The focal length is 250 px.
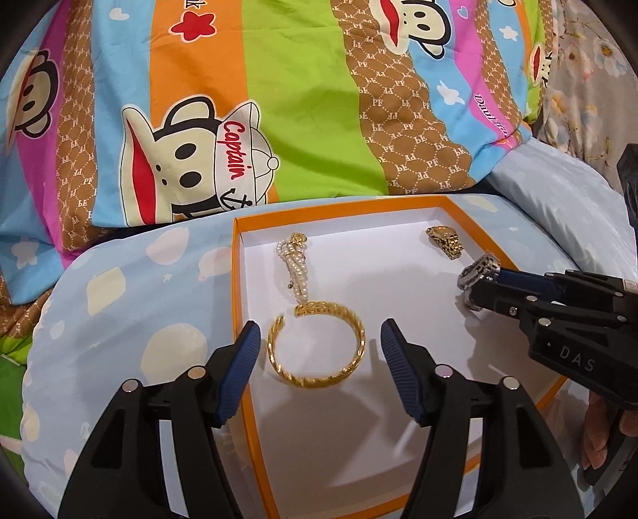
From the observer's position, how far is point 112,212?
23.8cm

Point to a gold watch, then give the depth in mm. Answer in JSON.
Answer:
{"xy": [445, 242], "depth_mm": 204}

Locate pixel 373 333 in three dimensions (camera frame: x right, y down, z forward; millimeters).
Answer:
(35, 48, 151)

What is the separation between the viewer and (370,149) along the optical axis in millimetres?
306

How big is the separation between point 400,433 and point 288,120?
0.329 metres

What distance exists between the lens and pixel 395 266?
193 millimetres

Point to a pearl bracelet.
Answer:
[295,264]

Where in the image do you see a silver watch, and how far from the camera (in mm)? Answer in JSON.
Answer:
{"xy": [477, 272], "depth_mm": 162}

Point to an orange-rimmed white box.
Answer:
(238,280)

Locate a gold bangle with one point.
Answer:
(317, 345)

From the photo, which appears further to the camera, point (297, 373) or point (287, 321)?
point (287, 321)

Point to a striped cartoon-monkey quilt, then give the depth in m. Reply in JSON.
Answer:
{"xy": [299, 100], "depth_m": 0.267}

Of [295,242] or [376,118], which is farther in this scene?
[376,118]

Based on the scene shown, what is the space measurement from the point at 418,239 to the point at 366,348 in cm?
12.3

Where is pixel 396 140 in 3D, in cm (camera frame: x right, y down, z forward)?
(11.2, -17.2, 31.4)

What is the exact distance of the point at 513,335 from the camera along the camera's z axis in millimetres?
141

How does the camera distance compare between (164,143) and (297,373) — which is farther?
(164,143)

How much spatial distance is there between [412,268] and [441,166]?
7.89 inches

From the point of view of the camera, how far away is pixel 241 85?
0.246 meters

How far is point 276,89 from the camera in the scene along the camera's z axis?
0.257 metres

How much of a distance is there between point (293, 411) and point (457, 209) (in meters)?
0.223

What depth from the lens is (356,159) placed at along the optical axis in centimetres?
29.8

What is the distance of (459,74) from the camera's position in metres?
0.337
